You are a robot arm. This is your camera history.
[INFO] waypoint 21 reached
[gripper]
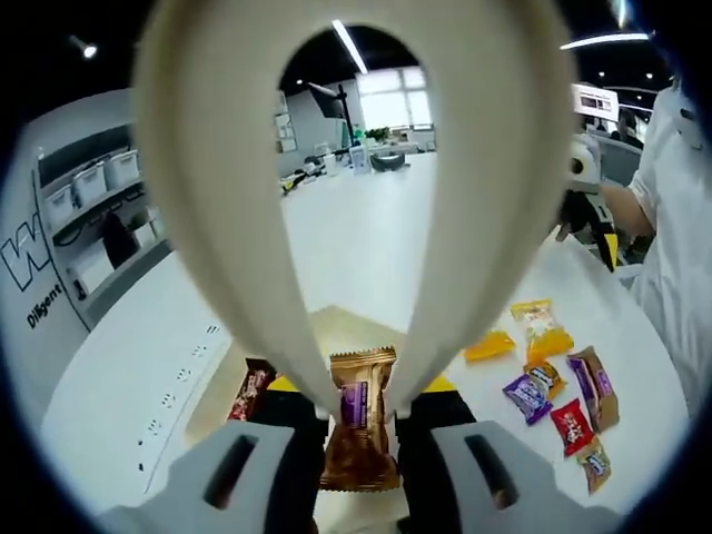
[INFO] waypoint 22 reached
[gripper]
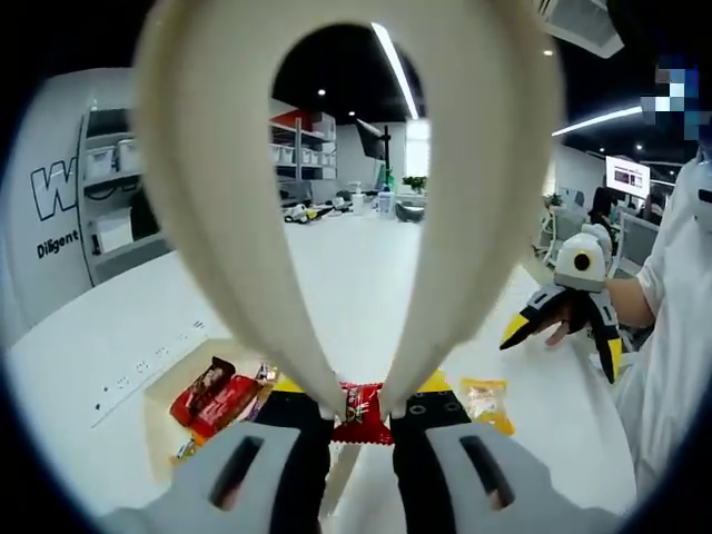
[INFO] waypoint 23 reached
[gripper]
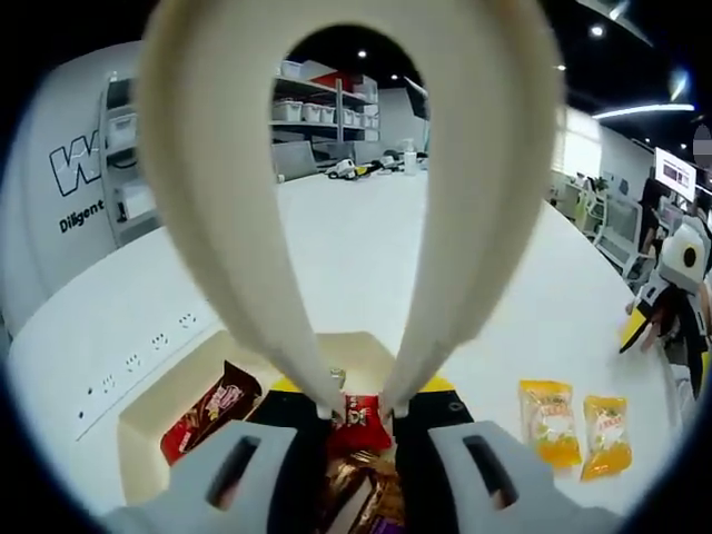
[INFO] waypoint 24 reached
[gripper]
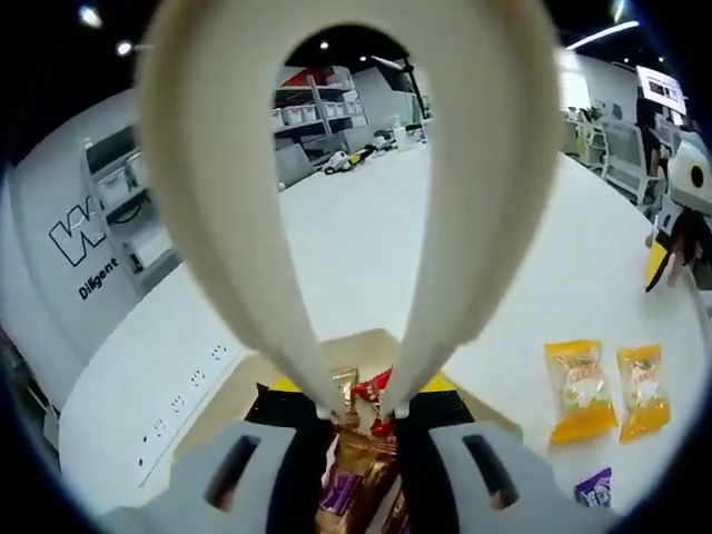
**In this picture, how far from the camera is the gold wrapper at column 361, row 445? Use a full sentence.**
The range from the camera to the gold wrapper at column 361, row 445 is 101 millimetres.

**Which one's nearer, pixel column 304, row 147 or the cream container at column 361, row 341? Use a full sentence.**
From the camera's viewpoint, the closer of pixel column 304, row 147 and the cream container at column 361, row 341 is the cream container at column 361, row 341.

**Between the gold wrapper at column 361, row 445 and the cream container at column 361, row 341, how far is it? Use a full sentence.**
The 3D distance between the cream container at column 361, row 341 and the gold wrapper at column 361, row 445 comes to 70 millimetres.

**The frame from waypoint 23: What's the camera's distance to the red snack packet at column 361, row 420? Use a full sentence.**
The red snack packet at column 361, row 420 is at a depth of 94 millimetres.

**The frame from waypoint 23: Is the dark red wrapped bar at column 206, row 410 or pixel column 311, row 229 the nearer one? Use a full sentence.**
Checking the dark red wrapped bar at column 206, row 410 against pixel column 311, row 229, the one with less depth is the dark red wrapped bar at column 206, row 410.

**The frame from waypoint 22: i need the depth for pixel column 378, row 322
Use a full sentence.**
Relative to the camera, pixel column 378, row 322 sits at a depth of 334 millimetres.

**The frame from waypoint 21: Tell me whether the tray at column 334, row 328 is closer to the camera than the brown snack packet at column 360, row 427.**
No.

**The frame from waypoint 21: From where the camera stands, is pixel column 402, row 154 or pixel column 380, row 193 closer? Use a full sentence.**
The nearer to the camera, of pixel column 402, row 154 and pixel column 380, row 193, is pixel column 380, row 193.

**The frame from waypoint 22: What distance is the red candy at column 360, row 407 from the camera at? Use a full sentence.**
From the lens, the red candy at column 360, row 407 is about 95 millimetres away.

